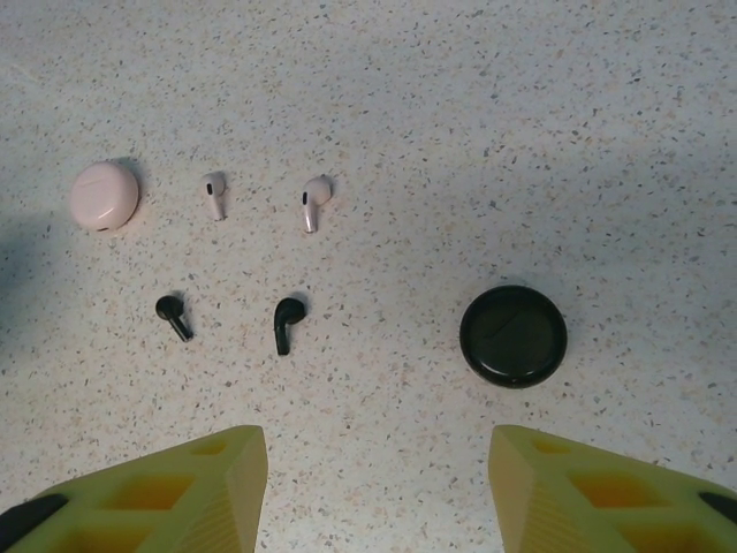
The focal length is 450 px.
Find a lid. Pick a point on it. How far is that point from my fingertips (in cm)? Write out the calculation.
Where the fingertips would meet: at (376, 448), depth ≈ 9.3 cm
Lid: at (513, 327), depth ≈ 21.1 cm
Ahead = object depth − fingertip depth = 21.1 − 9.3 = 11.8 cm
Right of the fingertips ≈ 6.6 cm
Down from the fingertips ≈ -1.3 cm
Distance = √(ahead² + right² + down²) = √(11.8² + 6.6² + (-1.3)²) = 13.6 cm
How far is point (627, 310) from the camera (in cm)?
21.5
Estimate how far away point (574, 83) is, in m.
0.250
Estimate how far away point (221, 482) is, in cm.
7.0
